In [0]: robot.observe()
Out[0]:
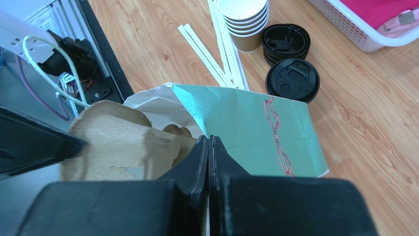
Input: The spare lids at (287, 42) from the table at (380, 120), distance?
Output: About 0.234 meters.
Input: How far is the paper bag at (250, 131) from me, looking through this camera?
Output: About 0.202 meters.
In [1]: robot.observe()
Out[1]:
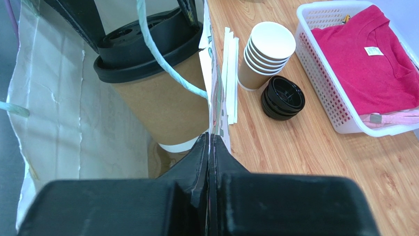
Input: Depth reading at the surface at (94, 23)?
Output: About 0.165 meters.
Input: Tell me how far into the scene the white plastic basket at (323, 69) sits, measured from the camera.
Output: About 0.496 meters.
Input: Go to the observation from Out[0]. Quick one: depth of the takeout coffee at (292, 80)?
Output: About 0.374 meters.
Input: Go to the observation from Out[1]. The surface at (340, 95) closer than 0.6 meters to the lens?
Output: Yes.
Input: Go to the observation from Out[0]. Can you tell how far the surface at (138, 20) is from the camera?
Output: About 0.609 meters.
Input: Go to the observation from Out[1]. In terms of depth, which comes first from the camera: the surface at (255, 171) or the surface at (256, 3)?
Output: The surface at (255, 171).
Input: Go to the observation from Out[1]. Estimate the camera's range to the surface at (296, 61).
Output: About 0.603 meters.
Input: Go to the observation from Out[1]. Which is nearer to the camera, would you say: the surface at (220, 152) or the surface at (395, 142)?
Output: The surface at (220, 152).
